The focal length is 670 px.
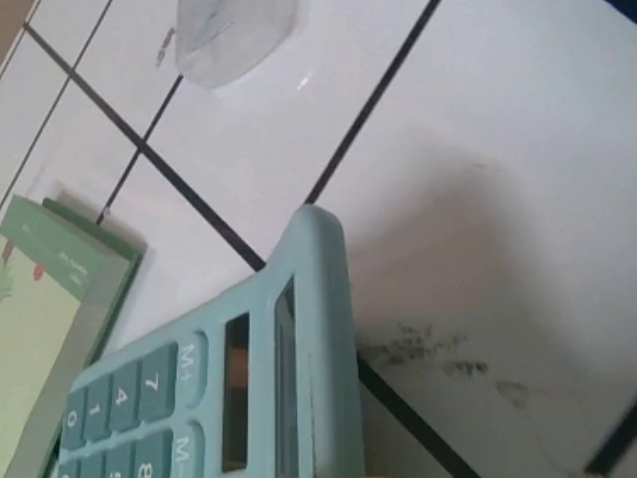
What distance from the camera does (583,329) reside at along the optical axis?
121 mm

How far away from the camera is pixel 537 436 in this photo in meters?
0.120

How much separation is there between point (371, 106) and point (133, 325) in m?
0.108

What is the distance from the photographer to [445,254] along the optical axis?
0.482 feet

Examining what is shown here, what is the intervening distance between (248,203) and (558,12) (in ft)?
0.323

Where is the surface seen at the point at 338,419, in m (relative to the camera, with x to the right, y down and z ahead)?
(0.003, 0.027, 0.098)

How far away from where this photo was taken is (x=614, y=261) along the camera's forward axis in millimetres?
121

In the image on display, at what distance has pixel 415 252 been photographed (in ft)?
0.502

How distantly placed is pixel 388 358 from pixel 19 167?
25.9 cm

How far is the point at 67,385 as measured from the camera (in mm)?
222

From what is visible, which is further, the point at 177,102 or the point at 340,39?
the point at 177,102

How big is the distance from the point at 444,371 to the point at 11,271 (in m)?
0.192

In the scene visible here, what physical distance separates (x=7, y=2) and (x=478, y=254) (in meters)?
0.390

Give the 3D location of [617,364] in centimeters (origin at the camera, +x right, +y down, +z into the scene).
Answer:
(5.2, 2.2, 11.5)

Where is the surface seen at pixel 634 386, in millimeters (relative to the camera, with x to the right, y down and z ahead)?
(54, 25, 112)

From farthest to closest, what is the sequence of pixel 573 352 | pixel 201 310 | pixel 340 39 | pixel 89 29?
pixel 89 29 → pixel 340 39 → pixel 201 310 → pixel 573 352

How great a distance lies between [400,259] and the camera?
15.5 cm

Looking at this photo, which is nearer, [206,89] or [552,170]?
[552,170]

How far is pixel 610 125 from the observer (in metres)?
0.130

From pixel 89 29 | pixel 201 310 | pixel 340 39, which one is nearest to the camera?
pixel 201 310

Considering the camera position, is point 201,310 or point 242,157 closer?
point 201,310

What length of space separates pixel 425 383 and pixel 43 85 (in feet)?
0.950

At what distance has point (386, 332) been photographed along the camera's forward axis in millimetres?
151
